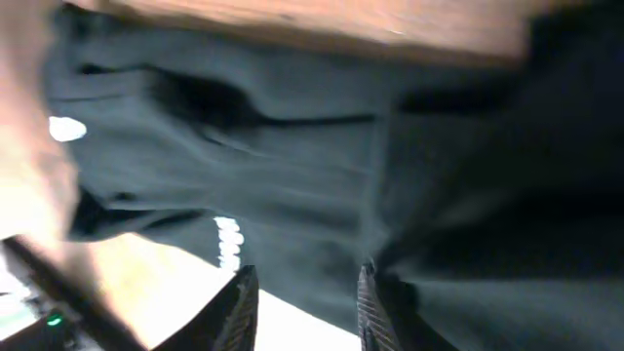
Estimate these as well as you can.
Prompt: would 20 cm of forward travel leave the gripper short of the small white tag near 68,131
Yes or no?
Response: no

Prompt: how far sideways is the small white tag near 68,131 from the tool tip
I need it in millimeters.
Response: That's 165 mm to the left.

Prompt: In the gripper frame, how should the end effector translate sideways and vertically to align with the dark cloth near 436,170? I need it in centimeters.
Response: The gripper should go 4.9 cm to the right and 2.1 cm up.

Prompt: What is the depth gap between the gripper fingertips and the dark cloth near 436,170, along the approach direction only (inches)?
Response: 1.6 in ahead.

